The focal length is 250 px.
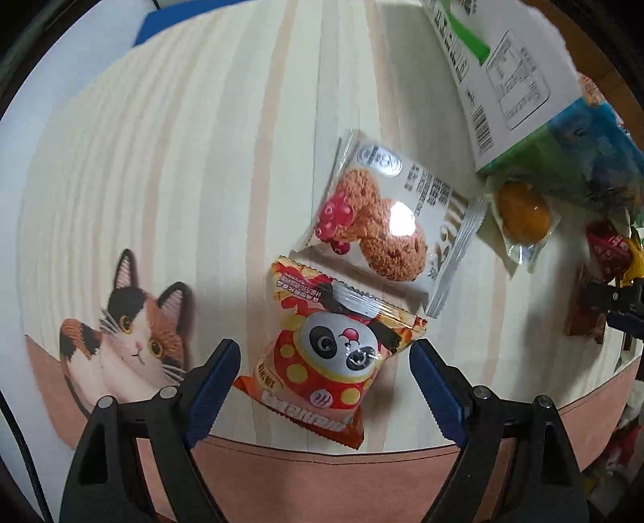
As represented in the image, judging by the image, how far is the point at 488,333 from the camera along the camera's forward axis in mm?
138

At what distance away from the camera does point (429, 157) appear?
0.14 metres

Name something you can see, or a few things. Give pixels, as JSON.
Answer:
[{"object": "red panda packet", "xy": [326, 362]}, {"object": "pale wooden bench", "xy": [201, 160]}]

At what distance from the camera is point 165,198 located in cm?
14.3
